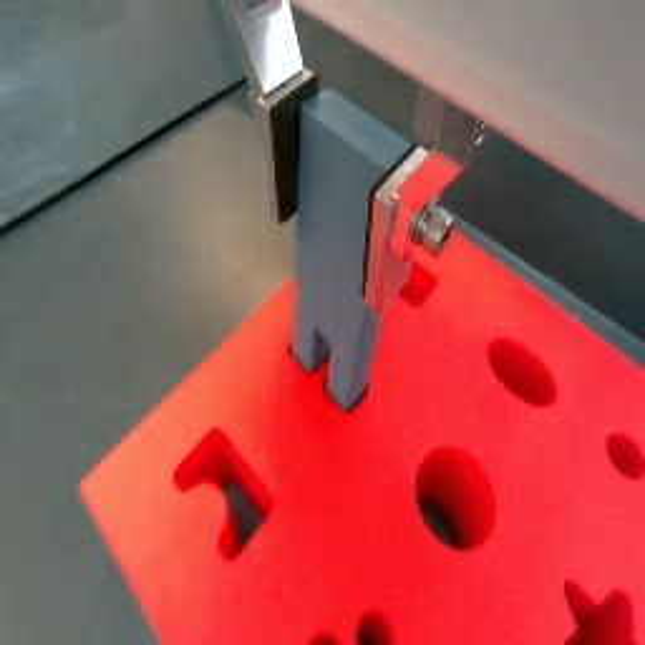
Please compare the surface at 26,525 and the surface at 462,99 and say which is nearer to the camera.

surface at 462,99

Does this frame include the board? Return a boolean.

true

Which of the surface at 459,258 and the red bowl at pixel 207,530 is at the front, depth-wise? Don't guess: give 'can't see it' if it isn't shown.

can't see it

Any slab in view? Return a boolean.

true

